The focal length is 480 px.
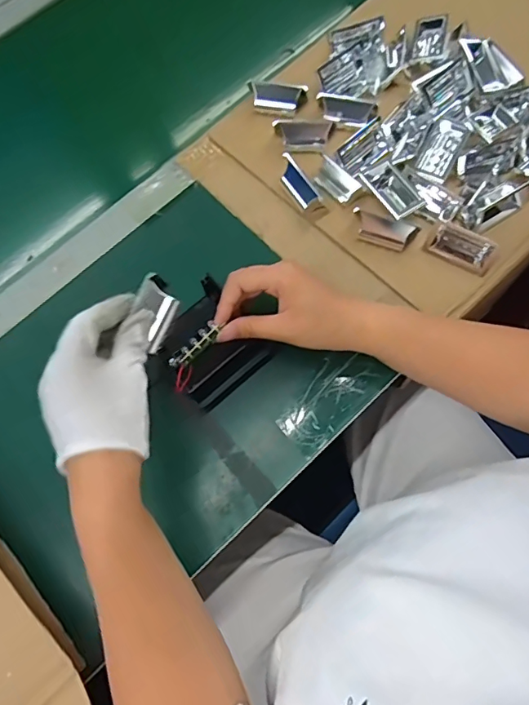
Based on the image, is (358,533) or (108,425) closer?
(108,425)

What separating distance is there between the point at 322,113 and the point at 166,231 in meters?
0.213

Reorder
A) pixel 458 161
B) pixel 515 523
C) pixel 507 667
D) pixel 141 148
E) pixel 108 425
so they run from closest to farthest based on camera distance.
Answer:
pixel 507 667, pixel 515 523, pixel 108 425, pixel 458 161, pixel 141 148

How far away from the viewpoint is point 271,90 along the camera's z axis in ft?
1.684

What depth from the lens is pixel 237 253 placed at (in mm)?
497

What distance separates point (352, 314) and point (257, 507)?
18.6cm

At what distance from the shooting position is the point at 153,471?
463 millimetres

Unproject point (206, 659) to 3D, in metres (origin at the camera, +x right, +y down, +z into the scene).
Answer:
(-0.040, 0.215, 0.332)

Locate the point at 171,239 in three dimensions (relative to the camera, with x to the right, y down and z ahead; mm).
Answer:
(-100, -121, 508)

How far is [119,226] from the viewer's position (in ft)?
1.675

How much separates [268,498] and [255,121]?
39.9 centimetres

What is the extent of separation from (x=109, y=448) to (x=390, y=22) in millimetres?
778

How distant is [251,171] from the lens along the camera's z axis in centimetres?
51.3

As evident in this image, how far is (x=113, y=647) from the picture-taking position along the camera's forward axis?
0.317 meters

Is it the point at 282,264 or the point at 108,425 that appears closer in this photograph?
the point at 108,425

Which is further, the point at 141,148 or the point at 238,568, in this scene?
the point at 141,148

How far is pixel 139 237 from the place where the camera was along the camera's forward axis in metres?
0.507

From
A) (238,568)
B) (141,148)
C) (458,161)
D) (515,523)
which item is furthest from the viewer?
(141,148)

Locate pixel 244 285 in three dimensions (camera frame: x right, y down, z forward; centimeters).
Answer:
(-1.6, -5.3, 37.7)

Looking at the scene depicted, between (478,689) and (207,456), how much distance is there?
0.315 metres

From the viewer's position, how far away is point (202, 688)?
0.326 meters

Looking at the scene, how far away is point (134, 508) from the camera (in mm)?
319

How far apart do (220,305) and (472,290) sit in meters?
0.250
